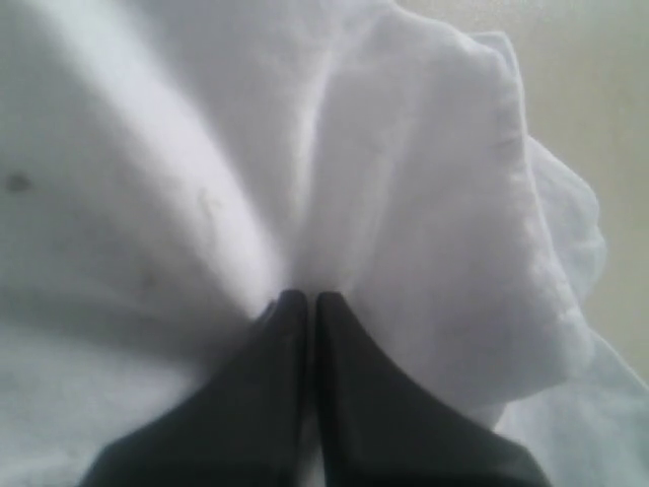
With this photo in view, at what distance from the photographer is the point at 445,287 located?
145mm

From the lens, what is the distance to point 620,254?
0.632ft

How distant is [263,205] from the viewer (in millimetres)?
129

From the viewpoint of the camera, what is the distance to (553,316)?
0.148 metres

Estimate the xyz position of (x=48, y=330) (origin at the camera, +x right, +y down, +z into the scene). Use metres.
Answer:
(-0.059, 0.023, 0.108)

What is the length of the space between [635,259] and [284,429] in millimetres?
178

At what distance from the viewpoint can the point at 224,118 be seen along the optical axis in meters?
0.128

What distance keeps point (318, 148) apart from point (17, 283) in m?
0.078

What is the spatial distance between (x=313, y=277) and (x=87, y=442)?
0.063 m

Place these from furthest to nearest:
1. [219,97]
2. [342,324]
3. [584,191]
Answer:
1. [584,191]
2. [219,97]
3. [342,324]

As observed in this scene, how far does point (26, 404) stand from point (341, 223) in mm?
83

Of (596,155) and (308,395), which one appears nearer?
(308,395)

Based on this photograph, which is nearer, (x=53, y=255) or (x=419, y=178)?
(x=53, y=255)

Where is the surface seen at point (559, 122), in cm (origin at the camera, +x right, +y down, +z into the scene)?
(8.8, -3.7, 18.7)

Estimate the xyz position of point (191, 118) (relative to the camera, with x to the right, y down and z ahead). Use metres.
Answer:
(-0.033, -0.025, 0.124)

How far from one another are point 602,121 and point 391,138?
0.105 metres

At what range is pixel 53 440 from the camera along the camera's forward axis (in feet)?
0.347

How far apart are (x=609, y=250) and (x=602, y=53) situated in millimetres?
79

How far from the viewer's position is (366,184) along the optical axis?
14.1 cm

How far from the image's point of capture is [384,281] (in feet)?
0.459

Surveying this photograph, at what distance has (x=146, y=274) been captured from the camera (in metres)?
0.115

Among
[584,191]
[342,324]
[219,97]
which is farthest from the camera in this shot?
[584,191]

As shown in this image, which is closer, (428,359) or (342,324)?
(342,324)
